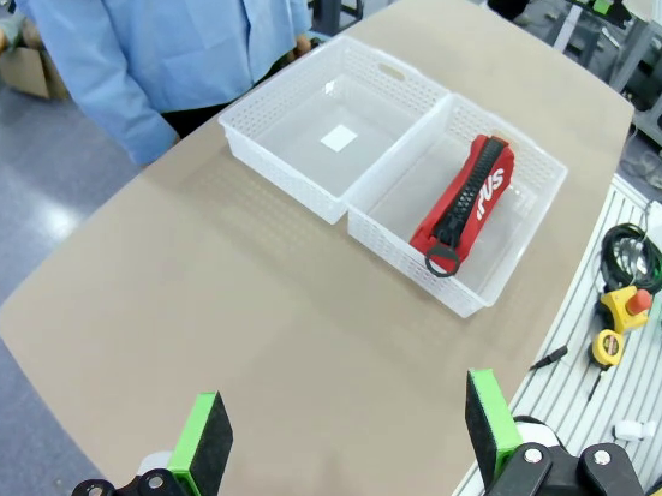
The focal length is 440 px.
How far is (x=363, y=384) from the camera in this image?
48.9cm

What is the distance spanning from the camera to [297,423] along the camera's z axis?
0.460m

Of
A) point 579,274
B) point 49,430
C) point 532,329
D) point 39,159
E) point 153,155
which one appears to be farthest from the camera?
point 39,159

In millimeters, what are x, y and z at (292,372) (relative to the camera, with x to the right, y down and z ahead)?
(-44, 144, 489)

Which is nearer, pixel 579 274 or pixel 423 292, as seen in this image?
pixel 423 292

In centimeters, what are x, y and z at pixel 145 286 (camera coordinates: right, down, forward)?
(-23.7, 4.8, 52.3)

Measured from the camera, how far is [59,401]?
438mm

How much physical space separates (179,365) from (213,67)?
0.471 meters

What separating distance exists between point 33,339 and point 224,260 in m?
0.284

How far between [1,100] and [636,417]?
3.106m

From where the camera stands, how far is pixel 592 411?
620mm

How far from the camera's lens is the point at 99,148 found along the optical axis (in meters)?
1.799

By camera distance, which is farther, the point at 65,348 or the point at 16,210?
the point at 16,210

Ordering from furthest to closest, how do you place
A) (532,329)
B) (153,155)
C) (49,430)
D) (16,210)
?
(16,210), (49,430), (153,155), (532,329)

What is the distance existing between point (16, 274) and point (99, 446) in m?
1.459

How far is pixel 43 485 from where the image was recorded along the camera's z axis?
1.088 metres

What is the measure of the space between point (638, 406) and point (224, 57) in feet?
3.131

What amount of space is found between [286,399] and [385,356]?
12.8 centimetres

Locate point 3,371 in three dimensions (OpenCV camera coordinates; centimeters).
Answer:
(-123.0, 45.2, 126.1)

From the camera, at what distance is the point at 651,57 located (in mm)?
2372

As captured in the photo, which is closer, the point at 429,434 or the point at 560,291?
the point at 429,434

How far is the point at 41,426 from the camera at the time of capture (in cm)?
118.9

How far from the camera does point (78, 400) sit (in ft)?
1.450
